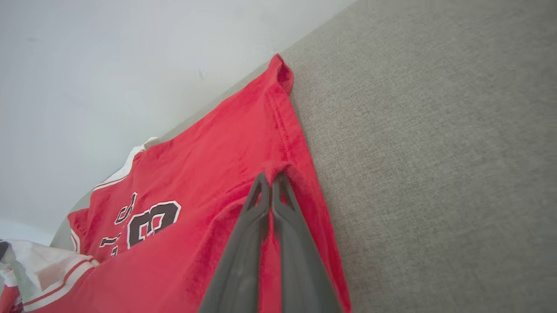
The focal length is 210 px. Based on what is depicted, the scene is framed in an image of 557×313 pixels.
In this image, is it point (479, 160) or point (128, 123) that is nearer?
point (479, 160)

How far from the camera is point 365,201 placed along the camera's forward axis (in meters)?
0.12

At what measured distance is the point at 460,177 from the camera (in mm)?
105

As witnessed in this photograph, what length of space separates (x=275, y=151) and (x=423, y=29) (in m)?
0.15

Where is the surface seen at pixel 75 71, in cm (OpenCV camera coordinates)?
(-42.1, -21.1, 41.5)

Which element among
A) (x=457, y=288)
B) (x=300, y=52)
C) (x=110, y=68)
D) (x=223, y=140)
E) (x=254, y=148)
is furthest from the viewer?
(x=110, y=68)

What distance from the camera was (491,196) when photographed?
9.5 cm

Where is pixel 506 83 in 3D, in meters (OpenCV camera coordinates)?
(0.128, -0.051, 0.113)

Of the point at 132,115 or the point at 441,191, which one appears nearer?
the point at 441,191

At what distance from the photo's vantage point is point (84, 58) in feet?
1.31

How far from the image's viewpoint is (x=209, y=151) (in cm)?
24.1

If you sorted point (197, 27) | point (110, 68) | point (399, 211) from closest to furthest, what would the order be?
point (399, 211) → point (197, 27) → point (110, 68)

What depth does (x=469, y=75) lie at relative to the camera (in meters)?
0.13

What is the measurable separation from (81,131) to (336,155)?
671 millimetres

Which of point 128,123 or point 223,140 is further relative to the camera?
point 128,123

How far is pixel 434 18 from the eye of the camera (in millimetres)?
165

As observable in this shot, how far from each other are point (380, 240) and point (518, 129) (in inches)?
3.48

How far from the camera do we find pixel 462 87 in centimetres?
12.5

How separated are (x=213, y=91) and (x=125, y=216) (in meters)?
0.32

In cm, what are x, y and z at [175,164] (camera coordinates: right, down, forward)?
(-13.4, -1.1, 27.1)

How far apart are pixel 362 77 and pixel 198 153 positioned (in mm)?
191

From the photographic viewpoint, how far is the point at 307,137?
0.17 m

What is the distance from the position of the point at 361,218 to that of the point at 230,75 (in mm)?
437
